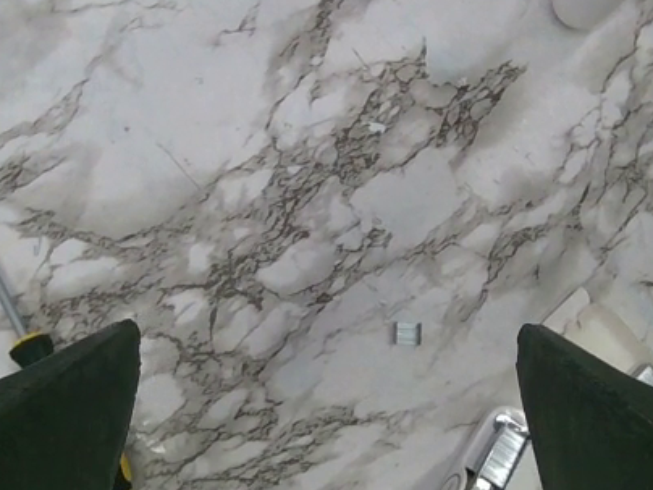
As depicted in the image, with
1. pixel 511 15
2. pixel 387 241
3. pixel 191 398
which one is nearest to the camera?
pixel 191 398

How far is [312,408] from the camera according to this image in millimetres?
305

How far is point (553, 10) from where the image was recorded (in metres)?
0.36

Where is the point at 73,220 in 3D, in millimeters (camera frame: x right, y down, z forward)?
(-121, -12, 310)

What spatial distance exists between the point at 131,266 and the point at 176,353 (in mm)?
47

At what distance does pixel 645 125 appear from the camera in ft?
1.15

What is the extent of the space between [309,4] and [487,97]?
0.355ft

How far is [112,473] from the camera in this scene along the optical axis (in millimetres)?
134

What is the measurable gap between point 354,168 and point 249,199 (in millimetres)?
56

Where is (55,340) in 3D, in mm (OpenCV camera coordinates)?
(-126, 45, 300)

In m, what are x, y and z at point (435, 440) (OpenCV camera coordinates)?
(0.054, 0.096, 0.308)

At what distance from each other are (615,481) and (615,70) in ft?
1.04

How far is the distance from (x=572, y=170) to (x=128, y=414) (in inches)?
10.91

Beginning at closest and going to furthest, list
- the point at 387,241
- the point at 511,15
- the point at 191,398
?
1. the point at 191,398
2. the point at 387,241
3. the point at 511,15

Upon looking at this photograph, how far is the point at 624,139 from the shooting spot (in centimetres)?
34.6

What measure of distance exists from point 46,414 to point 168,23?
0.27m

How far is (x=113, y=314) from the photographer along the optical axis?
304 millimetres

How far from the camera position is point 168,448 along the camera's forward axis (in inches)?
11.63

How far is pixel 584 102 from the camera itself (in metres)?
0.35

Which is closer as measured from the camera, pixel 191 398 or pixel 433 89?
pixel 191 398

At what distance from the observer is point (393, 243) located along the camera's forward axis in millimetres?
323

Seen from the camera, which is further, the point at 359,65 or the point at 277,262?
the point at 359,65

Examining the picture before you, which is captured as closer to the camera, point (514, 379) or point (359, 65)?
point (514, 379)
